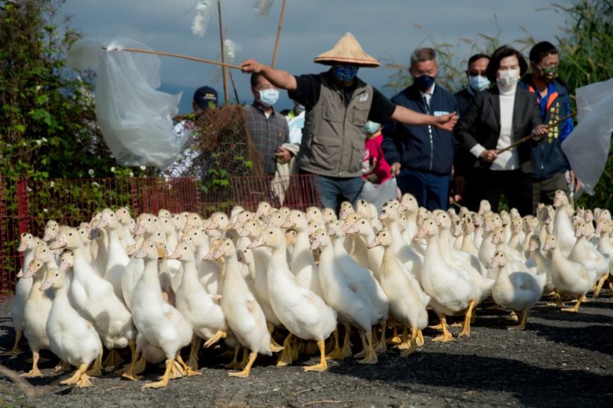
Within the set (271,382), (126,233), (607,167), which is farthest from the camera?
(607,167)

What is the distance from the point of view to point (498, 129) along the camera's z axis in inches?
432

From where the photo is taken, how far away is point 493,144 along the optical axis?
36.2 feet

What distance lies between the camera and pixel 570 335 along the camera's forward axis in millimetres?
7973

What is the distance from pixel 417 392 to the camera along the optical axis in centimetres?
597

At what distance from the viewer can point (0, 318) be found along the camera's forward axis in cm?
936

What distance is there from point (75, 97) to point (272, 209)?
4.78 m

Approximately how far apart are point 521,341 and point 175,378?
307 cm

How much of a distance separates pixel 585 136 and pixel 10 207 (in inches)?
267

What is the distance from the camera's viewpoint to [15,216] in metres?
10.8

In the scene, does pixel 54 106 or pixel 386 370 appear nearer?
pixel 386 370

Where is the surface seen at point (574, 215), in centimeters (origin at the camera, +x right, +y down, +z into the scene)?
(328, 14, 1084)

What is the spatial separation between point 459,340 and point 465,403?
7.37 ft

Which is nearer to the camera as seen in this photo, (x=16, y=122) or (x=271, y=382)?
(x=271, y=382)

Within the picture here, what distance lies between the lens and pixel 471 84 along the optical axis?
12.5 metres

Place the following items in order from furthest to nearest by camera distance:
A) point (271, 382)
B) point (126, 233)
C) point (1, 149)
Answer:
point (1, 149), point (126, 233), point (271, 382)

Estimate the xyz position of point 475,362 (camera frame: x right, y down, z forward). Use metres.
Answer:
(1.32, 1.24, 6.89)

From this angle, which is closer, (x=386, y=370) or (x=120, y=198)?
(x=386, y=370)

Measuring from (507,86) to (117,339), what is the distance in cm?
619

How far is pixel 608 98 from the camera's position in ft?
27.7

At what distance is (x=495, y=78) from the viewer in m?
11.2

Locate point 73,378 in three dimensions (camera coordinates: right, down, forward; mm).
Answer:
(-1733, 1301, 6590)

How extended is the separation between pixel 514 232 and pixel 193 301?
4.29m
